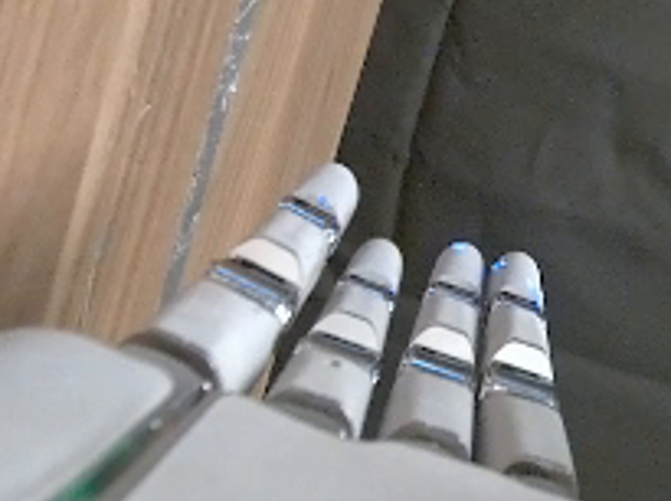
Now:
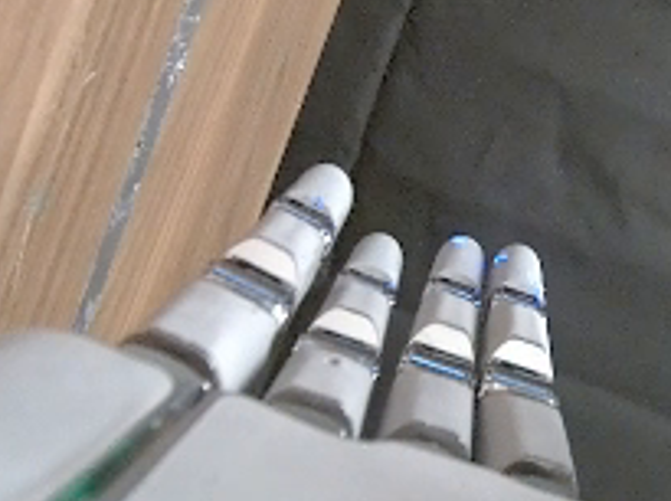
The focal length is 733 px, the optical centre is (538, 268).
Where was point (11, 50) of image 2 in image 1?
[64, 92]
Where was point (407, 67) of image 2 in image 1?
[453, 66]
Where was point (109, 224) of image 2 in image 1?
[171, 259]
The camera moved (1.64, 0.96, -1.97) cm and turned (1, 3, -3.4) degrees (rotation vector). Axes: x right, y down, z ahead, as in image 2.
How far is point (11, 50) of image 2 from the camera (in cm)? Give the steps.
In image 1: (64, 92)
Lens distortion: small, but non-square pixels can throw off triangulation
Depth ≈ 19.7 cm
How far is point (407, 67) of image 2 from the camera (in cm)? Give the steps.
In image 1: (453, 66)
Lens distortion: small, but non-square pixels can throw off triangulation
Depth ≈ 56.0 cm
